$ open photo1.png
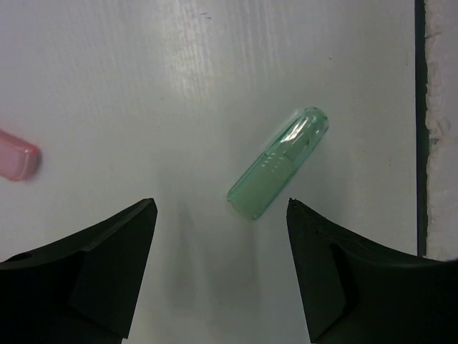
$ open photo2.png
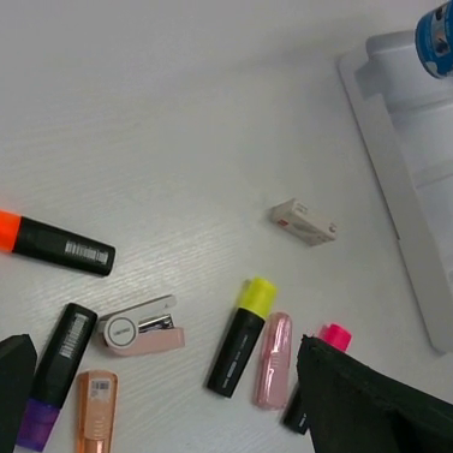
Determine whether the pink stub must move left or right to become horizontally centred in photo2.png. Left
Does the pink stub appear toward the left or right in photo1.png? Left
